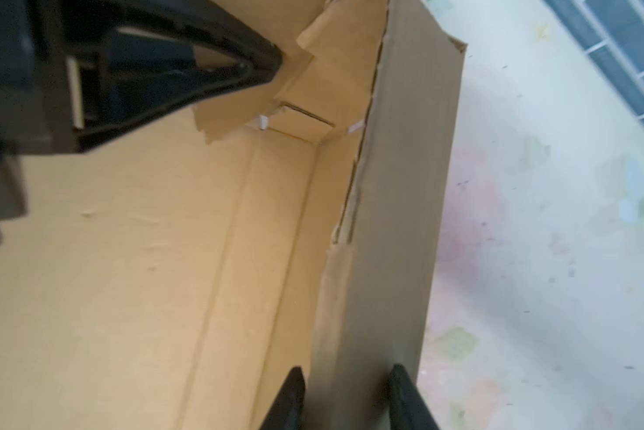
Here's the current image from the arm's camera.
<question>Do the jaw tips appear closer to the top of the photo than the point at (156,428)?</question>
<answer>yes</answer>
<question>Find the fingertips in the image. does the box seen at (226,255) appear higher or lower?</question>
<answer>higher</answer>
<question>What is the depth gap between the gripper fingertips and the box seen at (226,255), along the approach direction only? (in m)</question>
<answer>0.125</answer>
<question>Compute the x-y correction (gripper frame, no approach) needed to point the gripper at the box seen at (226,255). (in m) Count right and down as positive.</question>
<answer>[-0.085, 0.041]</answer>
